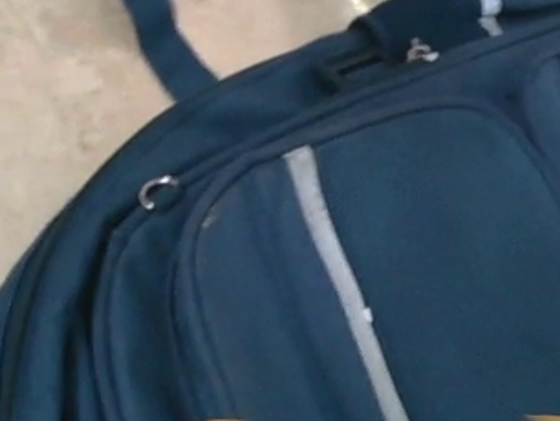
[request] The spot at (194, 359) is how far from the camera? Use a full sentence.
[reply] The distance between the lens and the spot at (194, 359) is 21.4cm.
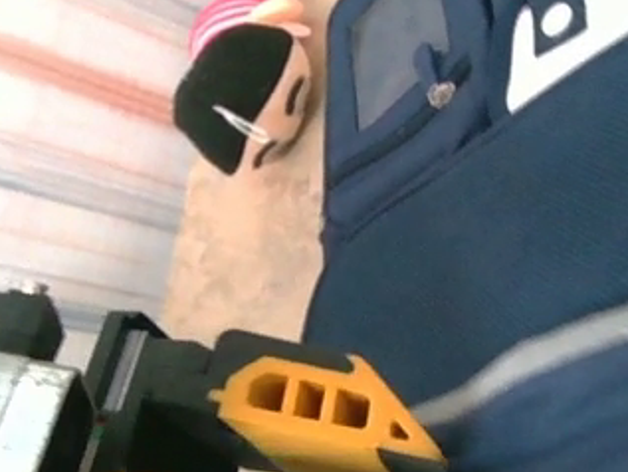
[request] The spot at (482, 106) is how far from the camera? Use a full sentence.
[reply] The distance between the lens and the spot at (482, 106) is 32.7cm.
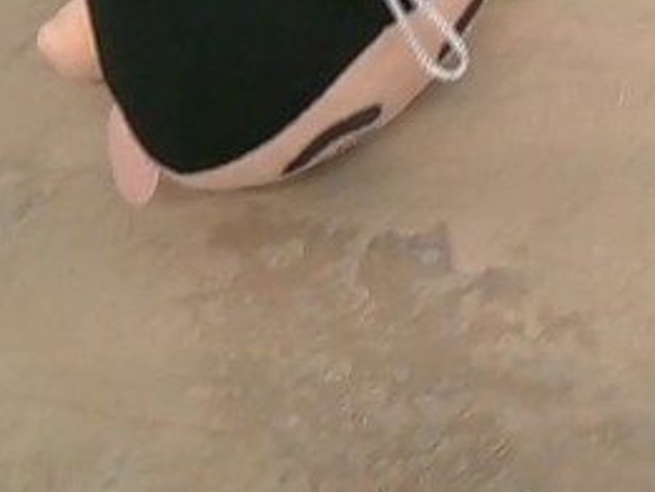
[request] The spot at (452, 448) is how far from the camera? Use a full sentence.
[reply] The distance between the lens and the spot at (452, 448) is 22.7cm.
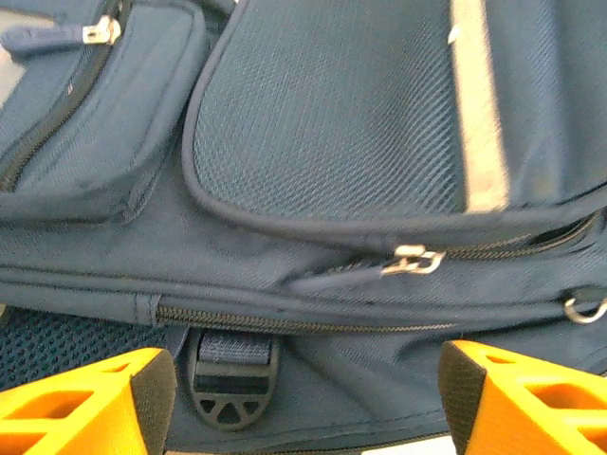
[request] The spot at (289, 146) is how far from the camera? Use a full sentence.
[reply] The distance between the lens and the spot at (289, 146) is 12.3cm.
